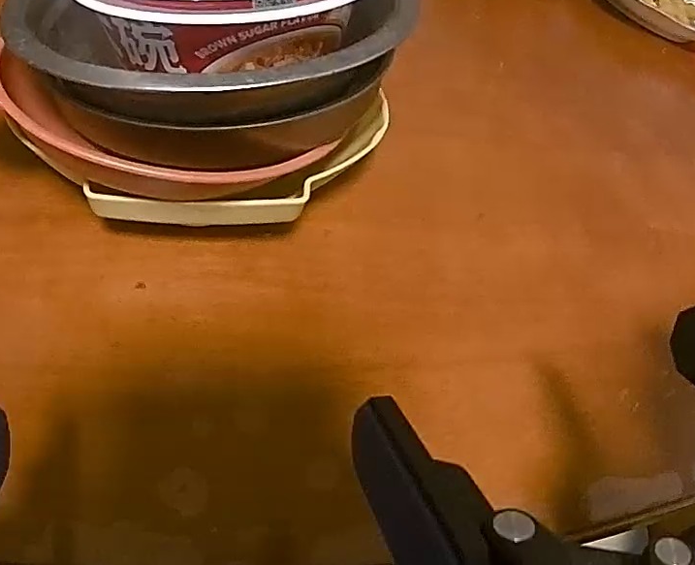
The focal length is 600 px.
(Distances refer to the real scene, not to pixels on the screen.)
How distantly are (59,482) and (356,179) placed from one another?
16.4cm

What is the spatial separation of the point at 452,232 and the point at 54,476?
0.570ft

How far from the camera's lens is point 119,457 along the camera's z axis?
15.8 cm

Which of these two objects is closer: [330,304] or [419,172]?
[330,304]

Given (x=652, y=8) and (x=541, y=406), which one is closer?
(x=541, y=406)

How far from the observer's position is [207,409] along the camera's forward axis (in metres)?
0.174

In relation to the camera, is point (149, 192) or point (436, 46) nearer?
point (149, 192)

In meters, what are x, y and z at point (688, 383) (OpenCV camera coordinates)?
(0.153, 0.044, 0.229)

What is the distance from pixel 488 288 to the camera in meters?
0.230

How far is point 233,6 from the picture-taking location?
143 mm

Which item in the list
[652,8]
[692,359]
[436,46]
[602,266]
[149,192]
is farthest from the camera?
[652,8]

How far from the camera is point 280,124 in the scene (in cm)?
17.2

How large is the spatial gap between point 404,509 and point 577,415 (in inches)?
5.38

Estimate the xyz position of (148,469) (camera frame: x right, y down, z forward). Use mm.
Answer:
(-55, 55, 158)

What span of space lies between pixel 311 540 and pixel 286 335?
6.8 centimetres

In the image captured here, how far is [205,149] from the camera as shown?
0.565ft

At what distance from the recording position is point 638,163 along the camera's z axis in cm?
31.4

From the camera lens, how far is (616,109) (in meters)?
0.346

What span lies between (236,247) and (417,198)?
83 mm

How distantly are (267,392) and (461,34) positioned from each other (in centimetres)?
27.4

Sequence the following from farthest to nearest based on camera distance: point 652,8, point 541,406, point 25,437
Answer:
point 652,8, point 541,406, point 25,437

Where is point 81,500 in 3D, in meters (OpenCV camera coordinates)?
(-0.071, 0.063, 0.147)

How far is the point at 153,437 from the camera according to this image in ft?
0.539
